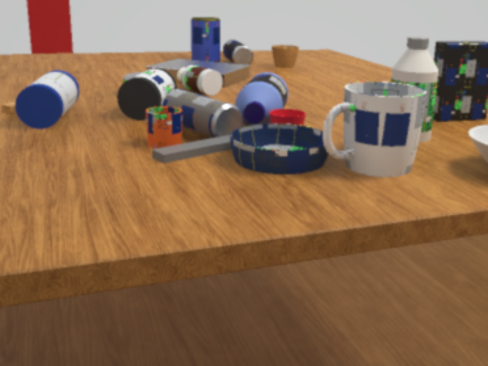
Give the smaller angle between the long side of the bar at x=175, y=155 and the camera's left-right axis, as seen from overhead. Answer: around 38°
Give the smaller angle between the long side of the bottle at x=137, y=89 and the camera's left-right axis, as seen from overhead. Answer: around 81°
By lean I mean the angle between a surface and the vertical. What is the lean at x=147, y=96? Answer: around 0°
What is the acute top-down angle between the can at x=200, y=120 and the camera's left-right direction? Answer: around 51°
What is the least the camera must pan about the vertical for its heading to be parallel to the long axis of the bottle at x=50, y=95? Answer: around 4°
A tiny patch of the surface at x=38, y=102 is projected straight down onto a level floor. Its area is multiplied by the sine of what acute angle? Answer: around 0°
